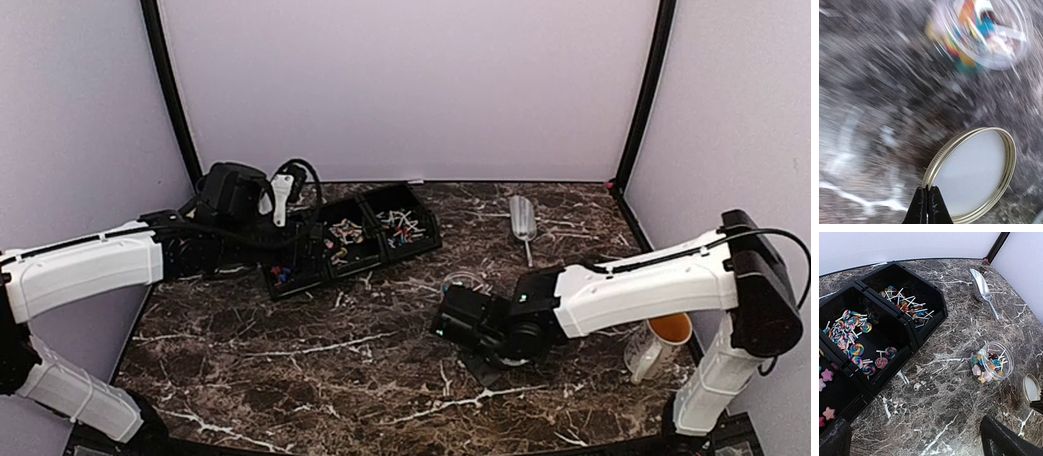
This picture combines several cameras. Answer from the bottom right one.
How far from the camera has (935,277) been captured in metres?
0.48

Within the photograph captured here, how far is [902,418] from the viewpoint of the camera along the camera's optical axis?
25.8 cm

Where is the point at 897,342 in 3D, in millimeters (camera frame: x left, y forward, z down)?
(65, 306, -3)

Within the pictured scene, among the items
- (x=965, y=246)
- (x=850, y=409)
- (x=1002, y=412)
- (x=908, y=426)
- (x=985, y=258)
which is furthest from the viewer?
(x=985, y=258)

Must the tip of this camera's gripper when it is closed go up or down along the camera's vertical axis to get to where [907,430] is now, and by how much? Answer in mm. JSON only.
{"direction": "down", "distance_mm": 96}

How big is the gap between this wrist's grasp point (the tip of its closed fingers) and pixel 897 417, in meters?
0.19

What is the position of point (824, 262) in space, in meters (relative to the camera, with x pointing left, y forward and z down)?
(0.294, 0.340, -0.234)

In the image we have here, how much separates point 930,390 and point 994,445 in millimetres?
227

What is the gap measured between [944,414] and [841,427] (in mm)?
239

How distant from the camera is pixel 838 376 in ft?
0.81

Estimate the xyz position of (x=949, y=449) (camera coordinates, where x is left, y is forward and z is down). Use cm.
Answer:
(-3.8, 25.3, 19.5)

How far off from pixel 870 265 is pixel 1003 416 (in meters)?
0.56

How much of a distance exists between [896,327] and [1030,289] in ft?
2.26

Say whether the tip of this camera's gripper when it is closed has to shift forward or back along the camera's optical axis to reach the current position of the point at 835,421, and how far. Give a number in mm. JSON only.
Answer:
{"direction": "forward", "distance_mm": 90}

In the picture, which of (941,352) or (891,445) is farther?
(941,352)

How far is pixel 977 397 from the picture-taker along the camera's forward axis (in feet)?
1.06

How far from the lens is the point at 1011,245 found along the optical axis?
24.61 inches

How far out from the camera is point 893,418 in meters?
0.25

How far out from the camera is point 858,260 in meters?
0.41

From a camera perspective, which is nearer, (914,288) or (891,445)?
(891,445)

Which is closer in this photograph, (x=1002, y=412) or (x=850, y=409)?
(x=850, y=409)

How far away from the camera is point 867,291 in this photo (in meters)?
0.27

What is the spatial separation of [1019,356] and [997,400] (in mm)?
176

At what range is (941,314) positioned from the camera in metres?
0.35

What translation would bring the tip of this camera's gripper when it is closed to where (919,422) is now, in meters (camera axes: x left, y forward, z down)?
(0.010, 0.172, 0.085)

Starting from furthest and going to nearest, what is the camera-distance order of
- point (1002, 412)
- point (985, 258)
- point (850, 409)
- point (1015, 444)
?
point (985, 258)
point (1002, 412)
point (850, 409)
point (1015, 444)
